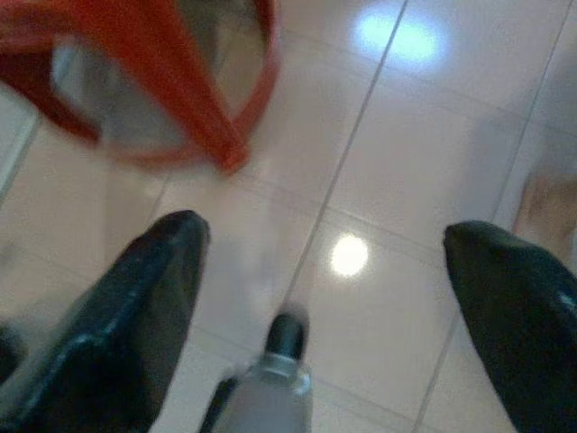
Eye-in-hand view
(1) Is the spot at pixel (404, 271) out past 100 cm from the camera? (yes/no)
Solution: No
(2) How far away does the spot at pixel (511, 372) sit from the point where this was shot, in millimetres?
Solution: 73 mm
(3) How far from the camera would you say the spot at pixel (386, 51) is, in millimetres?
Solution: 695 mm
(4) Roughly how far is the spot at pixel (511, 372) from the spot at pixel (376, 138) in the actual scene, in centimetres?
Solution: 63.7 cm
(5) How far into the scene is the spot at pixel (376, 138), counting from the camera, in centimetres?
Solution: 67.6 cm
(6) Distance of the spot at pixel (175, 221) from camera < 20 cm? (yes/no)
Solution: Yes
